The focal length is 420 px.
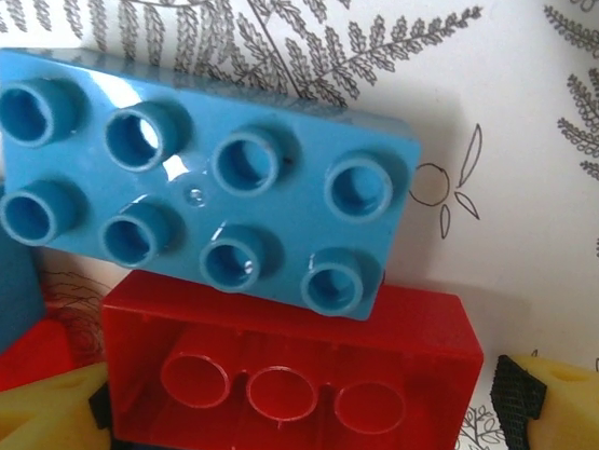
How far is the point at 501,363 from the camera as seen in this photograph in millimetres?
89

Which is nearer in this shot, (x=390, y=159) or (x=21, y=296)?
(x=390, y=159)

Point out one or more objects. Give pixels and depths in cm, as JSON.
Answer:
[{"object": "upturned red brick", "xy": [287, 337], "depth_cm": 7.5}, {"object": "light blue eight-stud brick", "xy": [206, 181], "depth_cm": 6.6}]

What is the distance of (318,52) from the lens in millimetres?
73

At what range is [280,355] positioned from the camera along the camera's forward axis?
0.07 m

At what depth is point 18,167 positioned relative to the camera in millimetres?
67

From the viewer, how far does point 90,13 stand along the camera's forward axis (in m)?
0.08

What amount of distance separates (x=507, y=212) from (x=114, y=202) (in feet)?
0.23

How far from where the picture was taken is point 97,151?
65 mm

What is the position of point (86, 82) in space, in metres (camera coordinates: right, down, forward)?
(-0.031, -0.021, 0.062)

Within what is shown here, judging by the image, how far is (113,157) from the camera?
0.201 ft

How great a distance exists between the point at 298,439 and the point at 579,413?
0.160ft

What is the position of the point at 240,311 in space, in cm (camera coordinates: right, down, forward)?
(-1.0, 1.5, 7.3)

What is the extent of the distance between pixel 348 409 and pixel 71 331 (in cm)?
7.0

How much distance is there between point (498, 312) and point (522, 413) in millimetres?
20

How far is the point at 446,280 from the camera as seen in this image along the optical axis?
87 mm
